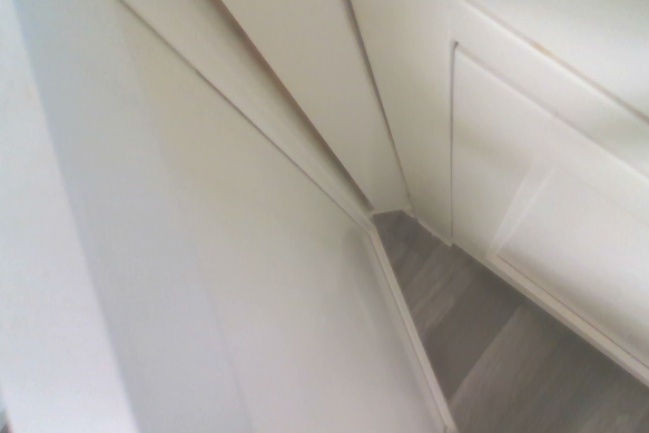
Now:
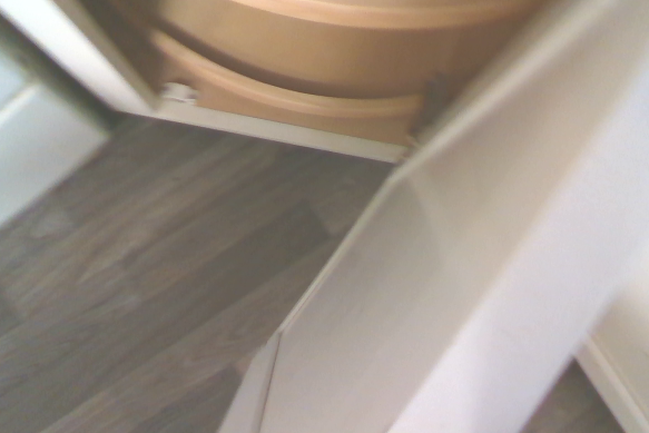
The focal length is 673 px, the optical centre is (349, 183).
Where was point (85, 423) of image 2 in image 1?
out of view
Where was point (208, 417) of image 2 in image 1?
out of view
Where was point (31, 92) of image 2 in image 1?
out of view
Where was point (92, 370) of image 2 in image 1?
out of view
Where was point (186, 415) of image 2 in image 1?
out of view
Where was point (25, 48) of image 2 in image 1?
out of view
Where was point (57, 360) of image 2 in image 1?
out of view
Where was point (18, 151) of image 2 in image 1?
out of view
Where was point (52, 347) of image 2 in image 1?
out of view
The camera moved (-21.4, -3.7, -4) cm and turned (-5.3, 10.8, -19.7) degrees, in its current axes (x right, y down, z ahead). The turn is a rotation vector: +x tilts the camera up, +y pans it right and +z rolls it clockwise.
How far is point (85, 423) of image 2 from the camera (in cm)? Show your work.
In image 1: out of view, so can't triangulate
Estimated depth ≈ 88.4 cm
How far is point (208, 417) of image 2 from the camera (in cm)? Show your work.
In image 1: out of view, so can't triangulate
Estimated depth ≈ 89.6 cm
